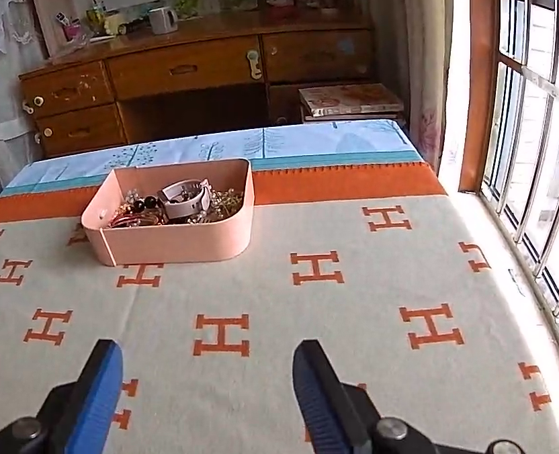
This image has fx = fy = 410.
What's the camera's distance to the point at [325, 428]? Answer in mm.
86
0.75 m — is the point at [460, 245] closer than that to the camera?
Yep
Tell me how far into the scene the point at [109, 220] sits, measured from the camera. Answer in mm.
458
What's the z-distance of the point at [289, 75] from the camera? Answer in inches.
47.2
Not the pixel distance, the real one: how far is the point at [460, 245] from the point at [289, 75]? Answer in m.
0.948
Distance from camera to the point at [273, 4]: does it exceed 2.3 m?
Nope
